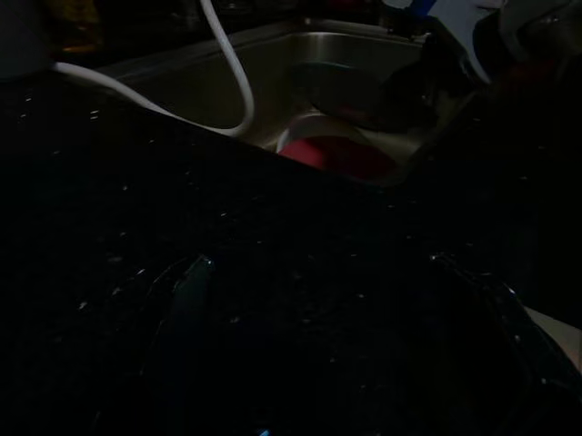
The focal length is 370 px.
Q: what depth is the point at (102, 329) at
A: 10.7 cm
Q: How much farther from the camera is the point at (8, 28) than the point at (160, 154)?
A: 15.1 cm
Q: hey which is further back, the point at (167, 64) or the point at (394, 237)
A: the point at (167, 64)
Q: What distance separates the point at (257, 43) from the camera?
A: 60.8 cm
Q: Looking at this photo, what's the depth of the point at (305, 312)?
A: 11.4 cm
